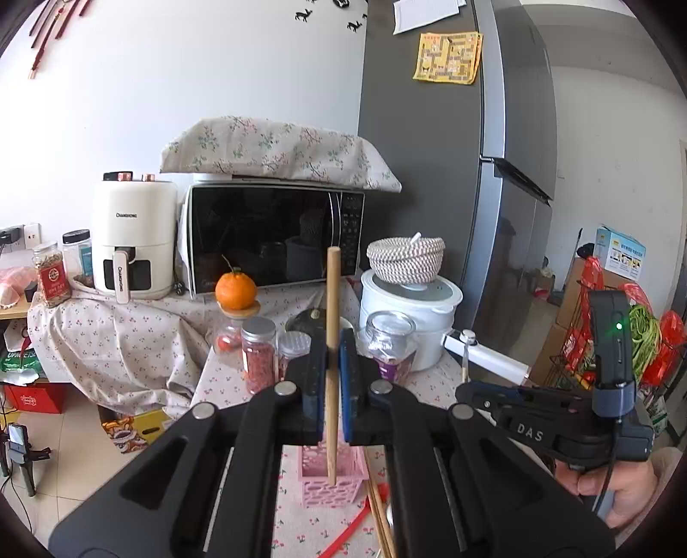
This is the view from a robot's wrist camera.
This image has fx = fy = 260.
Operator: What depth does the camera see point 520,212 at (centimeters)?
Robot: 64.4
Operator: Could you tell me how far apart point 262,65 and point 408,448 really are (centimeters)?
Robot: 102.9
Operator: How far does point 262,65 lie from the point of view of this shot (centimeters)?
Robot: 69.6
